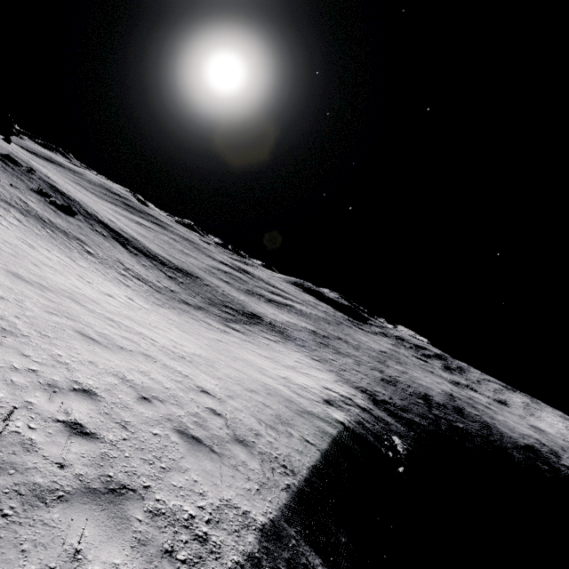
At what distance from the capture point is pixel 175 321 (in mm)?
21859

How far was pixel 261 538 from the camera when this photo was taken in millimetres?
4758

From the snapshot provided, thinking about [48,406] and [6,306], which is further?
[6,306]

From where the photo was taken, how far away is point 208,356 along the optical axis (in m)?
14.4

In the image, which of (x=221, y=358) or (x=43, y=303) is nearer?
(x=43, y=303)

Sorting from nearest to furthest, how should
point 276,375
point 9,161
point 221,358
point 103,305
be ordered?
point 103,305 → point 221,358 → point 276,375 → point 9,161

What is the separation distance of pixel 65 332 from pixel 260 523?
626 cm

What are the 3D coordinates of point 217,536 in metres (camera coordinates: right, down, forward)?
(-0.97, 3.65, 4.12)

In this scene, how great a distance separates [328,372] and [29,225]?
104 feet

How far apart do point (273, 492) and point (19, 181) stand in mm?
38894

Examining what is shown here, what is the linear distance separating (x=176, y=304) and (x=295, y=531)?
26156mm

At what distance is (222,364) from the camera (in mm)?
14398

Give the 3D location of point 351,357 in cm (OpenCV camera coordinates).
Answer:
(1228, 1341, 5203)

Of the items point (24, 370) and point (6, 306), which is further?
point (6, 306)

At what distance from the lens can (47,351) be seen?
566cm

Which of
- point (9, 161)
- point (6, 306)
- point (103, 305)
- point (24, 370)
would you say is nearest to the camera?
point (24, 370)

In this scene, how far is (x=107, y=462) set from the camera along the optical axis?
403 centimetres

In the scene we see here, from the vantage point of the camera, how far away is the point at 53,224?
86.6 ft

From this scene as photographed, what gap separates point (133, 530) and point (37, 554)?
1.03 metres

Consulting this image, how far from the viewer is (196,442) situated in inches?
237

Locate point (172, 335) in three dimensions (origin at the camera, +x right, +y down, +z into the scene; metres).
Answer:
(-5.92, 2.71, 15.10)

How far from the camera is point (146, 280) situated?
31156 mm

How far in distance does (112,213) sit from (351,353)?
58.8m
